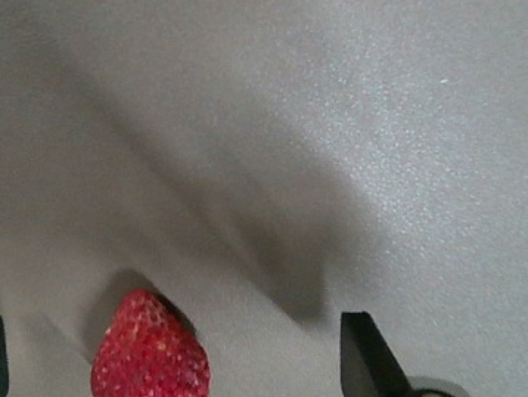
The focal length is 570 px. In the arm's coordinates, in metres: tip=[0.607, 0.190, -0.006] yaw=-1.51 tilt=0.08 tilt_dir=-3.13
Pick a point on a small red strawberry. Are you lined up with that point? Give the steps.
Small red strawberry: pixel (152, 365)
Going straight down, the gripper lands at: (175, 338)
Gap right in the picture ≈ -0.005 m
Gap up in the picture ≈ 0.006 m (measured in the arm's xy plane; from this camera angle, the point appears below the landing spot)
Picture right, in the arm's axes = (cos(yaw), sin(yaw)) = (cos(-1.51), sin(-1.51)) = (0.061, -0.998)
Picture up, in the arm's axes = (-sin(yaw), cos(yaw)) = (0.998, 0.061)
Move = gap right × picture right + gap up × picture up = -0.005 × (0.061, -0.998) + 0.006 × (0.998, 0.061) = (0.006, 0.005) m
Goal = tip + move = (0.607, 0.190) + (0.006, 0.005) = (0.613, 0.195) m
Length of the move = √(0.006² + 0.005²) = 0.008 m
Lined up (within 0.02 m)? 0.008 < 0.02, so yes
